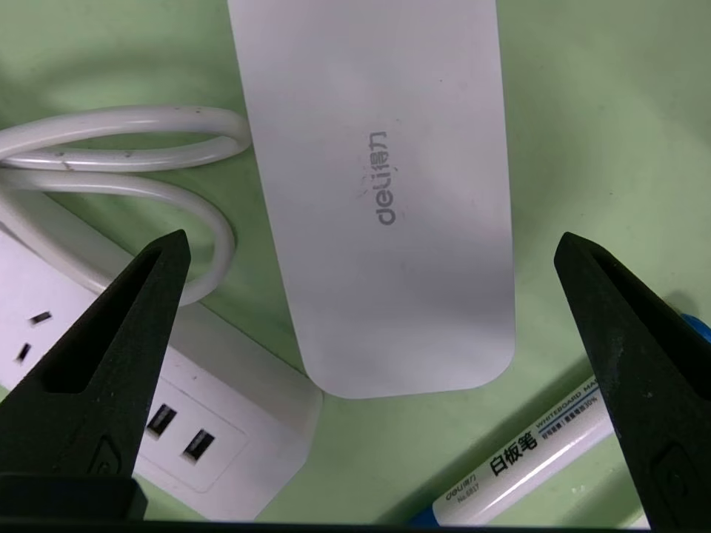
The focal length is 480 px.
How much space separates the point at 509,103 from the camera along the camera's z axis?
0.142m

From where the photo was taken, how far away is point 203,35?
0.458 feet

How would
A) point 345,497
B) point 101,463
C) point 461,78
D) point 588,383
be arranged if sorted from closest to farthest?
point 101,463 → point 461,78 → point 588,383 → point 345,497

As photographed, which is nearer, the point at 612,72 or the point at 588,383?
the point at 612,72

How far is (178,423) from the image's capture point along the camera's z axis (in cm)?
14.5

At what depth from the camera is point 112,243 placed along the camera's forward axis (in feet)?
0.521

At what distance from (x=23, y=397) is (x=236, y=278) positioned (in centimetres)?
9.6

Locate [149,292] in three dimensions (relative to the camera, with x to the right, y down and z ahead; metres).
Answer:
(-0.040, 0.005, 0.092)

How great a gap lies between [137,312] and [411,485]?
13.8 cm

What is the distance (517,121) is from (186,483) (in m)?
0.152

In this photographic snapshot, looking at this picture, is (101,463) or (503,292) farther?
(503,292)

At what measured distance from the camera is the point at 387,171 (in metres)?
0.121

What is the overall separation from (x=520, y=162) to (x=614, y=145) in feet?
0.087

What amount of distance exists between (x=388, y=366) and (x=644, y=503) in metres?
0.071

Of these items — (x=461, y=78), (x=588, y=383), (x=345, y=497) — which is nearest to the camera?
(x=461, y=78)

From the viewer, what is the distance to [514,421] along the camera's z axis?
0.173m

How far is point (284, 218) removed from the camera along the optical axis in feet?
0.415

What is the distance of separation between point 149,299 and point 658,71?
5.73 inches

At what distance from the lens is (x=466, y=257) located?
12.8 cm

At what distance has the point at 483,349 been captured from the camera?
0.139 m

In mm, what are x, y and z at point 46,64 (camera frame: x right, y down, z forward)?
(-97, -63, 144)

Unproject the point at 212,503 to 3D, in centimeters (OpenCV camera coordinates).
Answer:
(-4.6, 7.7, 15.3)

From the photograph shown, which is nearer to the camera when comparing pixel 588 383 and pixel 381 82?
pixel 381 82
